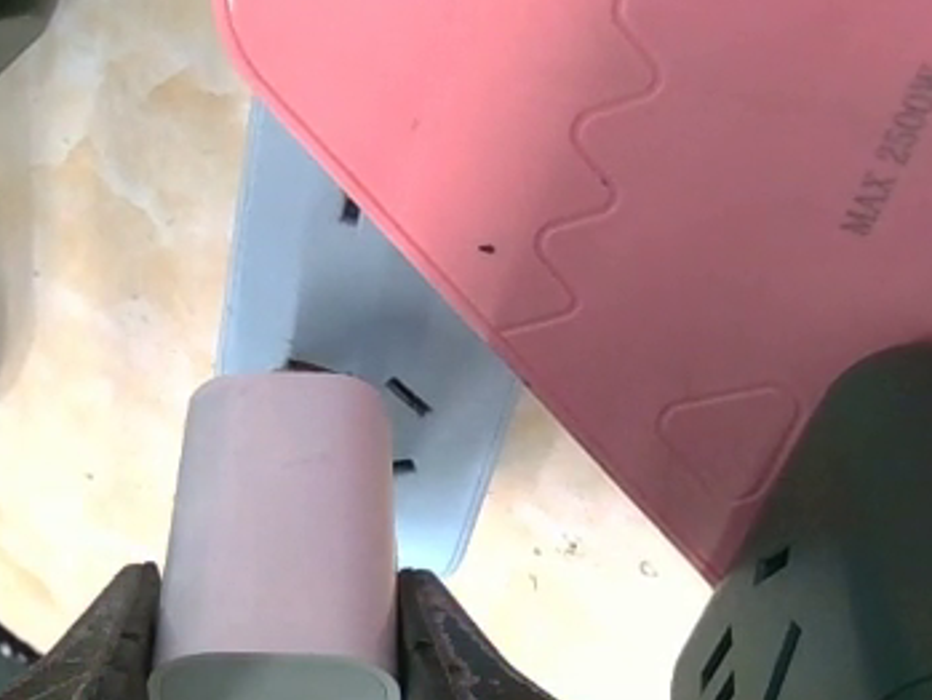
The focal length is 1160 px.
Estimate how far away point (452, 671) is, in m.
0.10
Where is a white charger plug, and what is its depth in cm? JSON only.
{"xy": [273, 645], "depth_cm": 11.6}
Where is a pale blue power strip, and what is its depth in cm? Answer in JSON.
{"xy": [329, 303], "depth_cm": 15.9}
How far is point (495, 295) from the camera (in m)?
0.12
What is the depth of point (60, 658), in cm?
10.7
